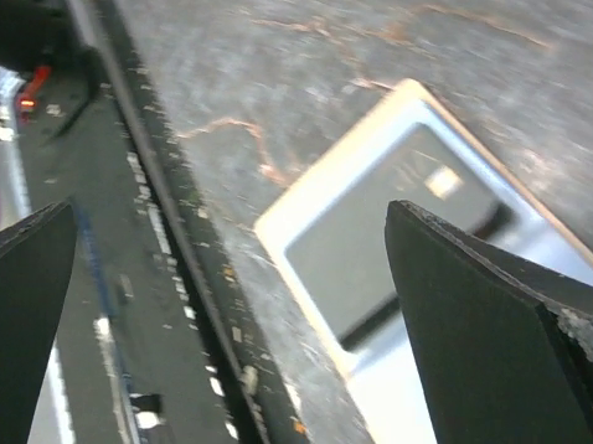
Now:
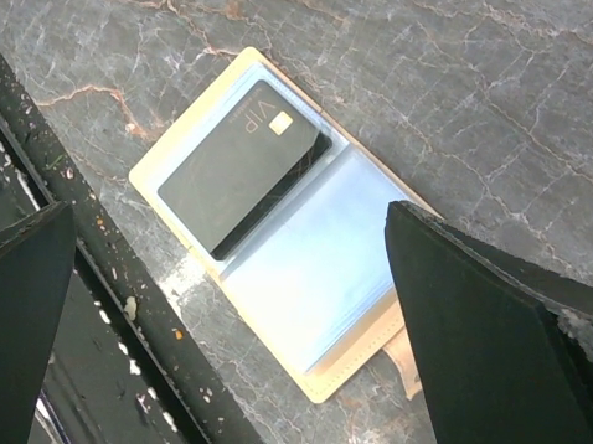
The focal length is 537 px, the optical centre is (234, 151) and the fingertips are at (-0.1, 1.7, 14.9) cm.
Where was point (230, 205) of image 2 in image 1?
[366, 282]
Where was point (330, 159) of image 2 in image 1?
[511, 240]
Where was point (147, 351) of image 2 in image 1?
[261, 438]
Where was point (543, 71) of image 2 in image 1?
out of view
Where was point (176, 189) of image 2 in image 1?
[306, 250]
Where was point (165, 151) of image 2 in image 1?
[298, 203]
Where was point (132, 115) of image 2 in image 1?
[267, 156]
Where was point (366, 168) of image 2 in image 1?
[567, 258]
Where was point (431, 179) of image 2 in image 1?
out of view
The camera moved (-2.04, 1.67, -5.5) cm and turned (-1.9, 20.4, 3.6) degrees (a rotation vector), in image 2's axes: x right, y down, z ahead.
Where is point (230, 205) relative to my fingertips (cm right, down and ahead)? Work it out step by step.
In image 1: (366, 282)
Lens distortion: small
With the camera's turn undone = (366, 282) rotated by (1.9, -20.4, -3.6) degrees = (179, 258)
Disparity in y = 258 - 205 = 53 px
Pixels from centre = 258 - 151 = 107 px
Depth = (focal length * move down - pixels from centre * move ahead) / disparity = (537 * 1.67 - 107 * (-5.5)) / 53 = (896.79 - (-588.5)) / 53 = 1485.29 / 53 = 28.0 cm
Right of the camera = (x - centre x) * depth / focal length = (230 - 234) * 28.0 / 537 = -0.2 cm
Down from the camera = (y - centre y) * depth / focal length = (205 - 151) * 28.0 / 537 = 2.8 cm
Offset = (right, down, depth) - fingertips = (-0.2, 2.8, 28.0) - (-0.1, 1.7, 14.9) = (-0.1, 1.1, 13.1) cm
Is that point where the fingertips would close? no
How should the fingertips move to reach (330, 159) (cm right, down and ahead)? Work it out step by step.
In image 1: (511, 240)
Lens distortion: small
With the camera's turn undone = (511, 240) rotated by (1.9, -20.4, -3.6) degrees = (302, 203)
Disparity in y = 203 - 159 = 44 px
Pixels from centre = 203 - 151 = 52 px
Depth = (focal length * move down - pixels from centre * move ahead) / disparity = (537 * 1.67 - 52 * (-5.5)) / 44 = (896.79 - (-286)) / 44 = 1182.79 / 44 = 26.9 cm
Right of the camera = (x - centre x) * depth / focal length = (330 - 234) * 26.9 / 537 = 4.8 cm
Down from the camera = (y - centre y) * depth / focal length = (159 - 151) * 26.9 / 537 = 0.4 cm
Offset = (right, down, depth) - fingertips = (4.8, 0.4, 26.9) - (-0.1, 1.7, 14.9) = (4.9, -1.3, 12.0) cm
Is that point where the fingertips would close? no
